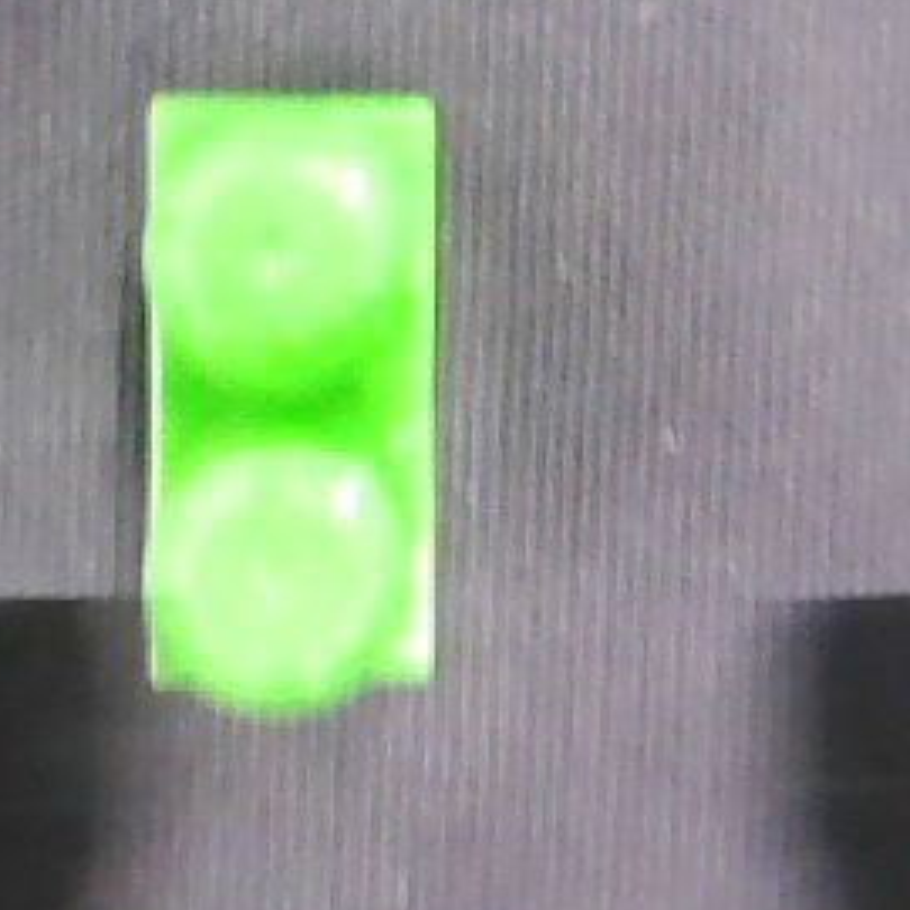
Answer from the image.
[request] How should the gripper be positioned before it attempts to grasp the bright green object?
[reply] The gripper should be shifted to the left so that the object is centred between its jaws before they close.
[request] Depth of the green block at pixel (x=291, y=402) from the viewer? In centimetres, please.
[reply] 18.1 centimetres, roughly.
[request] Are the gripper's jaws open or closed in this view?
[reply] They are open.
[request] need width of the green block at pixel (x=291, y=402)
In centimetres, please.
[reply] The green block at pixel (x=291, y=402): about 3.0 centimetres.
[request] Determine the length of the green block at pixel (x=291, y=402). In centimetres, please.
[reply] 6.4 centimetres.
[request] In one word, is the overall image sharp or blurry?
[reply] Blurry
